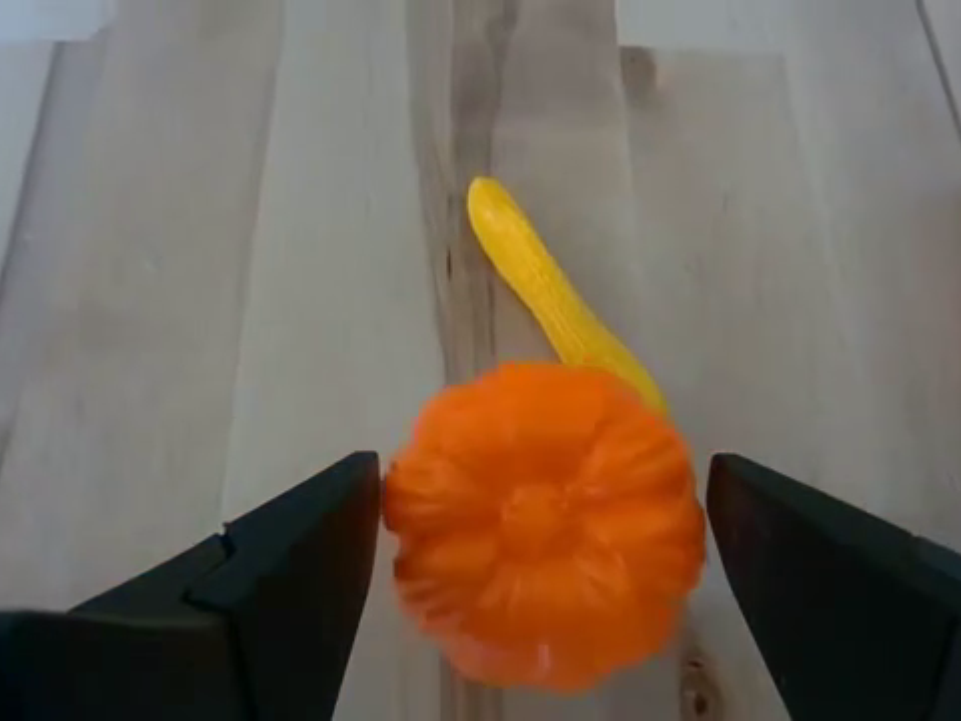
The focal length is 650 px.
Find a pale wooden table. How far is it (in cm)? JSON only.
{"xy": [143, 301], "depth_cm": 14.1}
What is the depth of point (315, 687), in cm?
7.8
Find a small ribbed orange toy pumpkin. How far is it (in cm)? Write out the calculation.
Pixel: (541, 525)
Edges: (398, 550), (696, 502)
Apparent span = √((696 - 398)² + (550 - 502)²) = 302 px
Real span ≈ 4.6 cm
Depth = focal length × real span / apparent span = 650 × 4.6 / 302 = 9.9 cm
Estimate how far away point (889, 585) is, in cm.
6.5
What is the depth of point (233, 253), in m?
0.146
